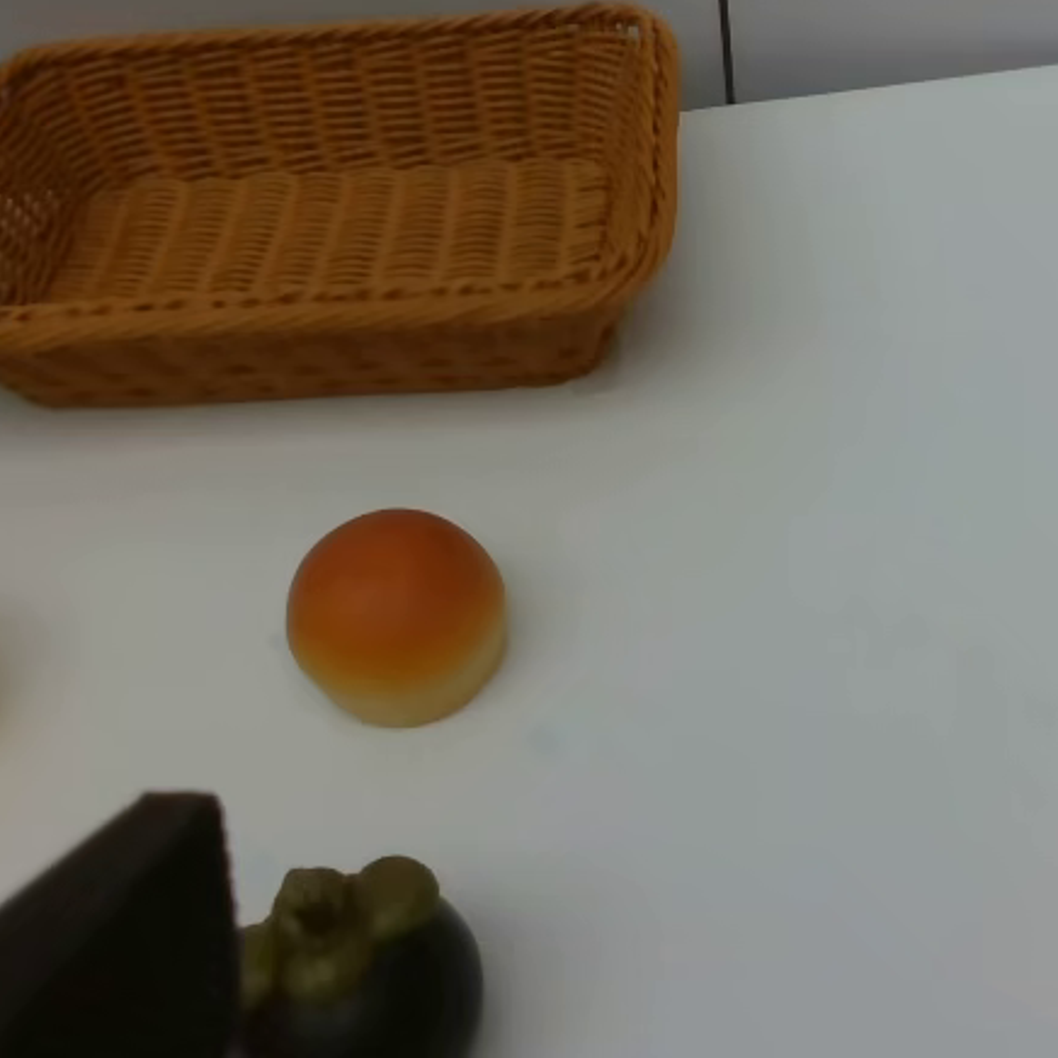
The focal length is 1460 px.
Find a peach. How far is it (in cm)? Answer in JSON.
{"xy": [394, 615], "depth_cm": 42.8}
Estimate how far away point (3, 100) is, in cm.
64.0
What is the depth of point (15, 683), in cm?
48.5
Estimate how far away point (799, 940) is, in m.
0.396
